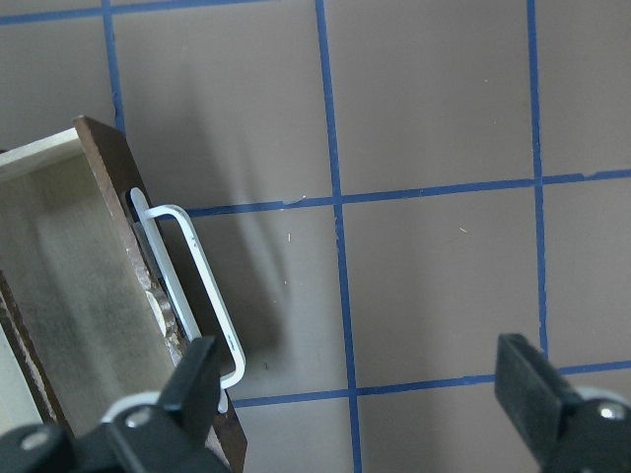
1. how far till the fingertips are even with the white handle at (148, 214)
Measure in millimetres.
222mm forward.
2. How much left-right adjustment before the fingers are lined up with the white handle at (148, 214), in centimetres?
16.0cm to the left.
